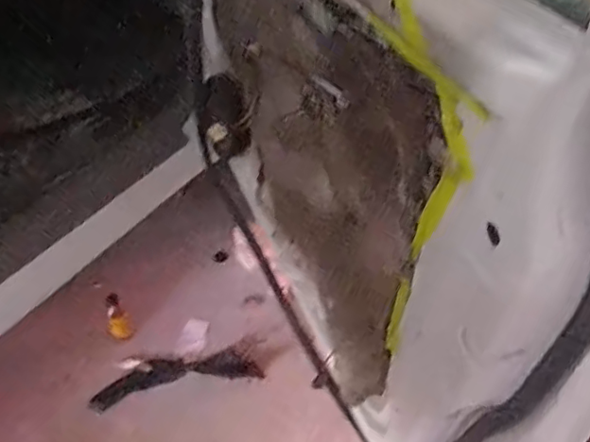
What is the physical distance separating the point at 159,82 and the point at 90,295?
66.7 cm

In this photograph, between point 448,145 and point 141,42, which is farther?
point 141,42

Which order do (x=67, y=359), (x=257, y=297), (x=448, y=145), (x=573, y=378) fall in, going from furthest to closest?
(x=257, y=297) → (x=67, y=359) → (x=573, y=378) → (x=448, y=145)

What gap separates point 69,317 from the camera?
5.456 ft

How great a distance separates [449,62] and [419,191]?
0.128 meters

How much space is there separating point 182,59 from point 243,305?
0.806m

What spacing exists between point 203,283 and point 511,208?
1530 mm

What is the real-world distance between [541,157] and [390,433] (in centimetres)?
48.8

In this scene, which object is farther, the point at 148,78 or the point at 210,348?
the point at 210,348

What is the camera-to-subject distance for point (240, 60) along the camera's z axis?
954 mm

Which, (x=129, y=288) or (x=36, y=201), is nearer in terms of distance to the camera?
(x=36, y=201)

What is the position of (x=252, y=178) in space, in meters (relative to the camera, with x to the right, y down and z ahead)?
(-0.082, -0.082, 1.153)

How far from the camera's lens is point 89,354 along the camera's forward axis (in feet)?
5.559

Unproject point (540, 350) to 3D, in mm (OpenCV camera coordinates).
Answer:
(211, 112, 508)

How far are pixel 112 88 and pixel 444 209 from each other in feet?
3.292

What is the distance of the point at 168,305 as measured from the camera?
1.816 m

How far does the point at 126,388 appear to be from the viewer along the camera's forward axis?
1653mm

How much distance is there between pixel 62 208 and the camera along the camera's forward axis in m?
1.234

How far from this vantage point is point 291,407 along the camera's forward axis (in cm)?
161.4

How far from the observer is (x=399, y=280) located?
2.026ft

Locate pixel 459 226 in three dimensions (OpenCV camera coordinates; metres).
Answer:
(0.131, 0.004, 0.470)

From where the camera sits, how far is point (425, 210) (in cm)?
51.7

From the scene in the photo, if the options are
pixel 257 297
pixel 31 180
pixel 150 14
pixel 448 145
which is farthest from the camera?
pixel 257 297
